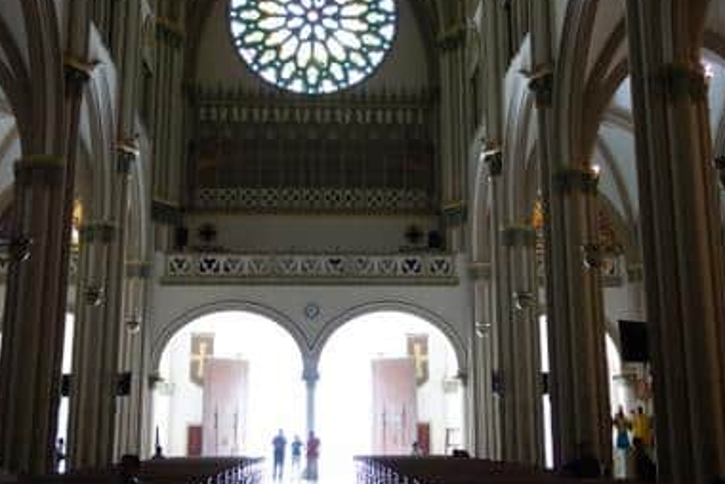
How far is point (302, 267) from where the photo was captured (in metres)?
30.8

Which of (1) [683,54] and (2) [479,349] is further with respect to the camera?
(2) [479,349]

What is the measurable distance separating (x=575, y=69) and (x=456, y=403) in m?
22.4

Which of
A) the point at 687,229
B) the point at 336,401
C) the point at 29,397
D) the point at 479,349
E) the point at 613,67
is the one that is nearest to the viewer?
the point at 687,229

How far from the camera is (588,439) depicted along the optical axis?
54.1ft

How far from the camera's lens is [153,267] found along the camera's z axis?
30213mm

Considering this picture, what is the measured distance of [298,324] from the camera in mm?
30289

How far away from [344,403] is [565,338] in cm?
2525

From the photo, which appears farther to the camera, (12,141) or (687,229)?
(12,141)

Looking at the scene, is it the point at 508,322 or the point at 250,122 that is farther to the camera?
the point at 250,122

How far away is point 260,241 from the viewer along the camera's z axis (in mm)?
33062

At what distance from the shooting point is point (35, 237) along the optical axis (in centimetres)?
1670

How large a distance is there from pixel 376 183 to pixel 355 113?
8.63ft

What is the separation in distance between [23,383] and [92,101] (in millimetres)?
7432

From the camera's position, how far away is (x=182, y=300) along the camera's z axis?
1189 inches

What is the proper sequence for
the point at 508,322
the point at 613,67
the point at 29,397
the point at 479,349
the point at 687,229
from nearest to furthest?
1. the point at 687,229
2. the point at 29,397
3. the point at 613,67
4. the point at 508,322
5. the point at 479,349

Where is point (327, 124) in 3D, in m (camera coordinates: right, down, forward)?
(-1.17, -3.92, 34.26)

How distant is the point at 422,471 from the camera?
1568 cm

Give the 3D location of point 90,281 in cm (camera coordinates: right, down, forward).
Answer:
(-592, 85, 2251)

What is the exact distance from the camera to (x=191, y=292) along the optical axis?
30298mm

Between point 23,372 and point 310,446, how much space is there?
1369cm

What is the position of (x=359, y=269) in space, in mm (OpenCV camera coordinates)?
(-83, 826, 30769)

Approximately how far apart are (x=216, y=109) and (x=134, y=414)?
450 inches
